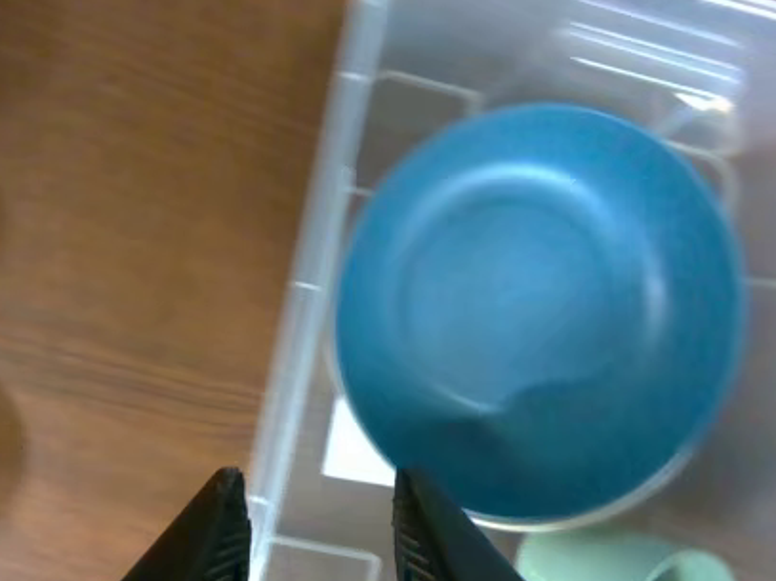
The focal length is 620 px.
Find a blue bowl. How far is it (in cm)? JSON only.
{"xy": [540, 326], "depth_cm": 35.1}
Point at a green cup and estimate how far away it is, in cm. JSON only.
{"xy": [612, 574], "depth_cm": 31.9}
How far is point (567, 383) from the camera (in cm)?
34.5
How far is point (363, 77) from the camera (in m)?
0.236
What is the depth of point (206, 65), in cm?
36.3
